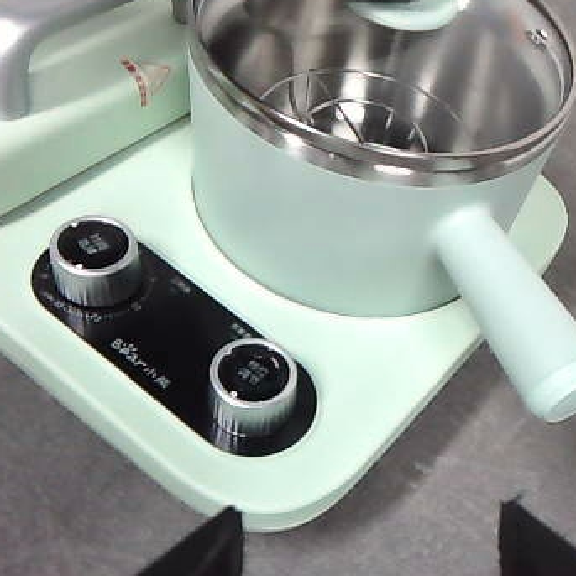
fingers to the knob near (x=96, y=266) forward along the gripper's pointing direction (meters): 0.185
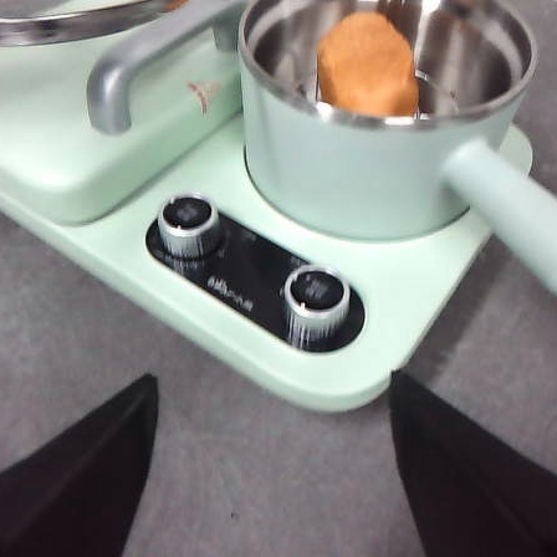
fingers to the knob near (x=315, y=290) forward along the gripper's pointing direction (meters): 0.148
